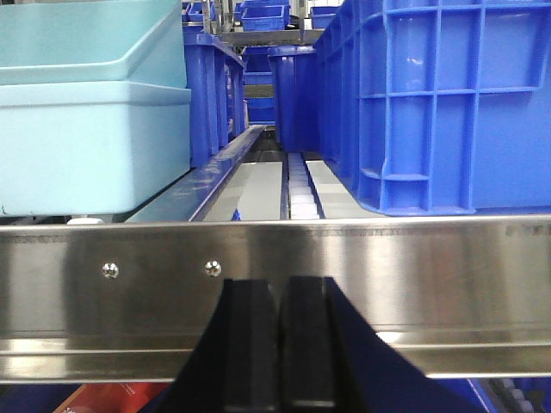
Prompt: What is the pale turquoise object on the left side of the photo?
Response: It appears to be a plastic bin.

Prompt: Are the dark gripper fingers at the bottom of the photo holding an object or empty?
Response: The gripper fingers appear to be empty.

Prompt: If you measured from the camera, would the spot at x=46, y=43 or the spot at x=198, y=218 be closer?
Response: The spot at x=198, y=218

Prompt: Can you tell me which is farther away, the spot at x=56, y=56 or the dark blue bin at x=448, y=103?
Response: The spot at x=56, y=56

Prompt: Need to know if the spot at x=345, y=331 is further from the camera than the spot at x=148, y=262.
Response: No

Prompt: Estimate the camera's range to the spot at x=416, y=233.
Response: Approximately 23.4 cm

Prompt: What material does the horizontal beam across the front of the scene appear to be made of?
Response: The horizontal beam appears to be made of shiny metal.

